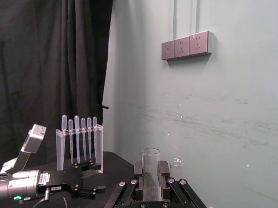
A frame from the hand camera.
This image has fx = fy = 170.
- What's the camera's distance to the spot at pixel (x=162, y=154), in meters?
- 1.008 m
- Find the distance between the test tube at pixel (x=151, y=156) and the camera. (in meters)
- 0.155 m
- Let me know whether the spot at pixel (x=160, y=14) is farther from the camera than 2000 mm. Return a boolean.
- false
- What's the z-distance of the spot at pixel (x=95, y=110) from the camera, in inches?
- 39.7 in
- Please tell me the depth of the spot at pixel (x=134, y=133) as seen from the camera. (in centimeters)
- 122.2 cm
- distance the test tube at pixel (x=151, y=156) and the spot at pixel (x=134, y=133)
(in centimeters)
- 107.8 cm
